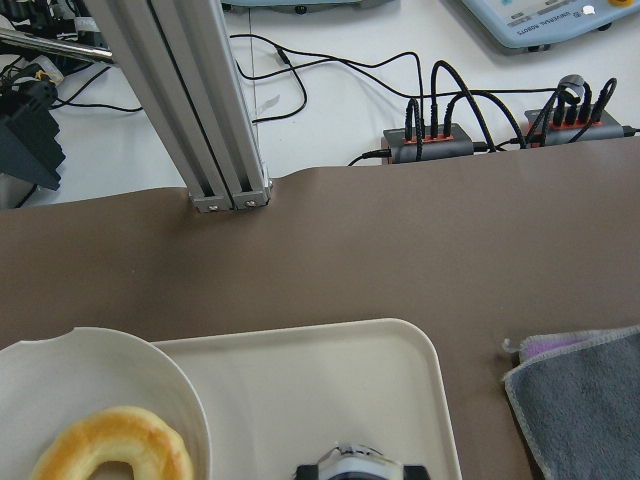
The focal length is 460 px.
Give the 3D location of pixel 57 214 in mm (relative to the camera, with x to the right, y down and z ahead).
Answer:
(-241, -22, 422)

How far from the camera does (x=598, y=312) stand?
36.6cm

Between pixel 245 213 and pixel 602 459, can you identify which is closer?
pixel 602 459

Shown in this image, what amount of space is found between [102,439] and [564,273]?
0.368m

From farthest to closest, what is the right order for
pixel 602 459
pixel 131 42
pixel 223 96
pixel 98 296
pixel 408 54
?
pixel 408 54
pixel 98 296
pixel 602 459
pixel 223 96
pixel 131 42

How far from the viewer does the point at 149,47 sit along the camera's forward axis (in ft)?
0.824

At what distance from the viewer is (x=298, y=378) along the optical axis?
1.153 ft

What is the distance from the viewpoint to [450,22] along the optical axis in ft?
2.141

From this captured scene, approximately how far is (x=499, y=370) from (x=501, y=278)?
0.075 metres

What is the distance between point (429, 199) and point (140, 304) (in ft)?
0.866

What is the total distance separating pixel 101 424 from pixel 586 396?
0.339m

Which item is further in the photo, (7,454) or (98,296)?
(98,296)

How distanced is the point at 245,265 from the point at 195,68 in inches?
6.90

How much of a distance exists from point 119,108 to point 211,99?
1.262ft

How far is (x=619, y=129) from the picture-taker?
20.65 inches

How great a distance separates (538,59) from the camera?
2.021ft

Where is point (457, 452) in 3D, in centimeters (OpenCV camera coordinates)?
(9.7, 15.2, 32.8)

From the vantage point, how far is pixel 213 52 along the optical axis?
0.259 metres

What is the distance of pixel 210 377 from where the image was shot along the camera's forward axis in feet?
1.159

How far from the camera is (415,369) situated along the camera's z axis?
1.153ft

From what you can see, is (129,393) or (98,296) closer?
(129,393)

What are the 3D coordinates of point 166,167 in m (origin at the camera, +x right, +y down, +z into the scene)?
(-0.190, -0.087, 0.568)

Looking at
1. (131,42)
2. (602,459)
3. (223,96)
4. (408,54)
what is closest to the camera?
(131,42)
